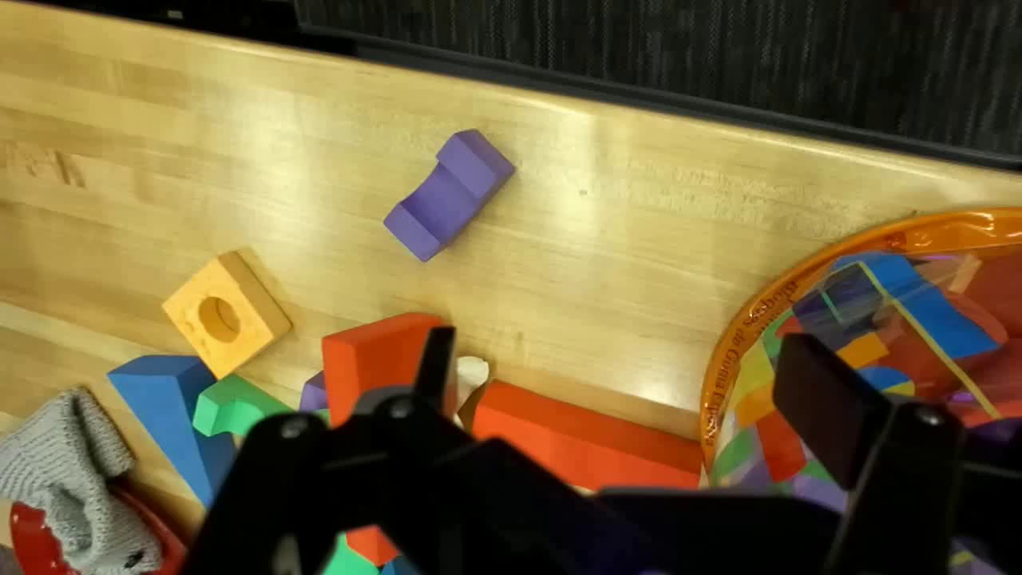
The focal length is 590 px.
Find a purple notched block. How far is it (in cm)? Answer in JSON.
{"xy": [473, 170], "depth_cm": 33.8}
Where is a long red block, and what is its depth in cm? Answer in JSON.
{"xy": [601, 452], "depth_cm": 37.9}
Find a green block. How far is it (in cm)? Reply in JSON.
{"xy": [235, 404], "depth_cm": 47.9}
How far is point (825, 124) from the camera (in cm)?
110.7
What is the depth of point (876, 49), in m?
1.046
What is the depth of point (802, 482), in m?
0.206
